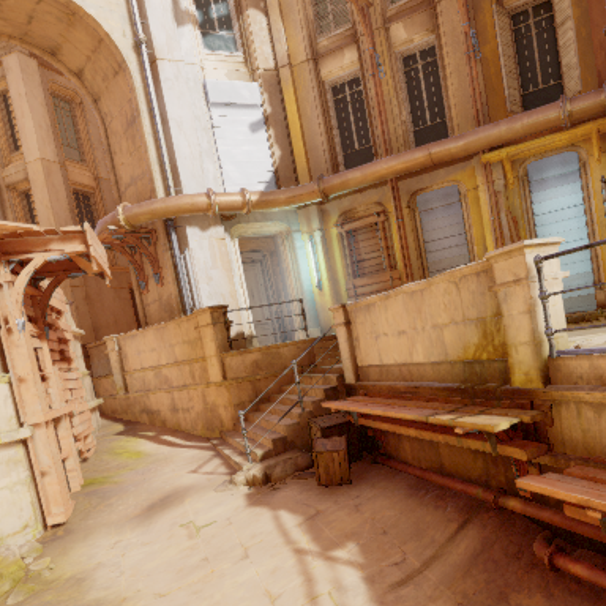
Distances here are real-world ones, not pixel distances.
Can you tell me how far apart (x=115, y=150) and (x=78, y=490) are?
33.9 ft

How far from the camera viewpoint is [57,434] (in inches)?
416

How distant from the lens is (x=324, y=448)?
26.3ft

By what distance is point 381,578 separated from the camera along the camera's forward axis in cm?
538

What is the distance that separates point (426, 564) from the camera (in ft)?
17.6

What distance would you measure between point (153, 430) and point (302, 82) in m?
10.9

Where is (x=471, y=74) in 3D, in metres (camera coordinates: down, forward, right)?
(-5.53, 12.98, 4.23)

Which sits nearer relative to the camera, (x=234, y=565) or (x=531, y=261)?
(x=531, y=261)

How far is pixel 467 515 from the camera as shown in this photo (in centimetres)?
571

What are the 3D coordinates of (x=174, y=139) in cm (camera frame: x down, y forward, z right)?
(-419, 1495, -328)

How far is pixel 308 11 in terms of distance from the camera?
16001 millimetres

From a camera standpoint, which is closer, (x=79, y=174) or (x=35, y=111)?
(x=35, y=111)

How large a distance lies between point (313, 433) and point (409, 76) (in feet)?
34.9

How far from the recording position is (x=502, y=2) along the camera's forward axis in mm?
13272

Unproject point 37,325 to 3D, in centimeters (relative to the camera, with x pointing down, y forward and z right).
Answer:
(55, 1059, -501)

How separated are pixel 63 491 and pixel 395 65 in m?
13.1

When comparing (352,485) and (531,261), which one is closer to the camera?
(531,261)

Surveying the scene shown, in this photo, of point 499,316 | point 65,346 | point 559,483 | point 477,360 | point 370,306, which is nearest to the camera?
point 559,483

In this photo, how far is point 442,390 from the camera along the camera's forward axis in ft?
21.3

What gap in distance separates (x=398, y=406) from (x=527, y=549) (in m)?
2.67

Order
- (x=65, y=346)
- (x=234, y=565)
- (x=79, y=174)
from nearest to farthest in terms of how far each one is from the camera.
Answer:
(x=234, y=565), (x=65, y=346), (x=79, y=174)

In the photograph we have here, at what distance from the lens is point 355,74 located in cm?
1555

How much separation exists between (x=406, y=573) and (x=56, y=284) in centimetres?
881
